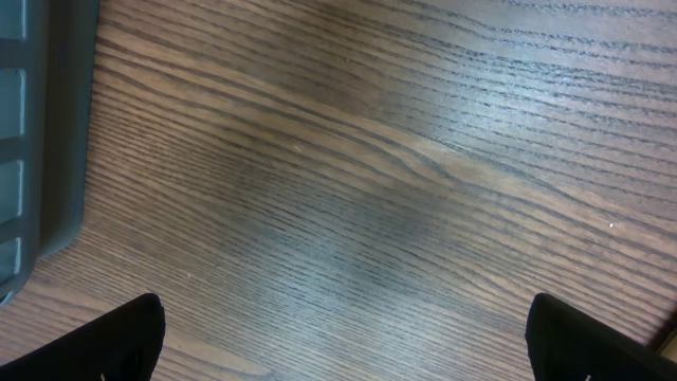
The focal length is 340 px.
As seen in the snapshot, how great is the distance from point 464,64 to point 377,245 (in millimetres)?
96

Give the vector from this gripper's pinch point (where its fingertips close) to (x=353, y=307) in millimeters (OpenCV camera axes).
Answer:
(9, 31, 97)

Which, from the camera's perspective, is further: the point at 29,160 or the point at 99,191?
the point at 99,191

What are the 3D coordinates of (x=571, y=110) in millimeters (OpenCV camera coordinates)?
(101, -35, 149)

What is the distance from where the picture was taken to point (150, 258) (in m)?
0.204

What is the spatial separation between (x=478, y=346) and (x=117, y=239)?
217mm

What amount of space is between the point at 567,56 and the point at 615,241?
0.295 feet

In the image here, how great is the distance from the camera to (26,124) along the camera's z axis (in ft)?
0.455

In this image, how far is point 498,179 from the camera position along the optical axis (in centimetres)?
16.2

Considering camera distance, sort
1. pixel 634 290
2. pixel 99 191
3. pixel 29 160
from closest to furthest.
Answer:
pixel 29 160 < pixel 634 290 < pixel 99 191

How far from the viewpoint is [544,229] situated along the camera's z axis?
0.165 metres

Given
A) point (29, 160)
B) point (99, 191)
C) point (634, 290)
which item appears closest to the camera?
point (29, 160)

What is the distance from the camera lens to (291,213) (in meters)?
0.182

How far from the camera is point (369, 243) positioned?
0.591 ft

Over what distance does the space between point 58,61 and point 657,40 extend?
25.8cm

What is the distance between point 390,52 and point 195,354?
0.214 metres

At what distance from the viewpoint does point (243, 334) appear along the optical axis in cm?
20.9

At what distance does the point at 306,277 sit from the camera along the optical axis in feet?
0.628

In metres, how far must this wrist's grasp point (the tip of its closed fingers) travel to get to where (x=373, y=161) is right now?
0.089

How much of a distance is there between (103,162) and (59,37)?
0.213 ft

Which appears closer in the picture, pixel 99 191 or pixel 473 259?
pixel 473 259

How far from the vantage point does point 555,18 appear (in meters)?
0.140

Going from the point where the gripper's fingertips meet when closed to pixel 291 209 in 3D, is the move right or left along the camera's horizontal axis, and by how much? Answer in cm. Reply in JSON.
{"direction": "left", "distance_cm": 2.5}

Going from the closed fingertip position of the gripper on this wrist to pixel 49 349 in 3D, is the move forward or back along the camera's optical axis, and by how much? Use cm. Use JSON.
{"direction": "back", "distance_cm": 3.0}

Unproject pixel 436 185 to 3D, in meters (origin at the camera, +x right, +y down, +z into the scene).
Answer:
(0.047, -0.003, 0.167)

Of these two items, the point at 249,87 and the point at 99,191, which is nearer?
the point at 249,87

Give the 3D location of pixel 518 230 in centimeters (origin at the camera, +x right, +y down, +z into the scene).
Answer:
(8.7, 1.9, 16.7)
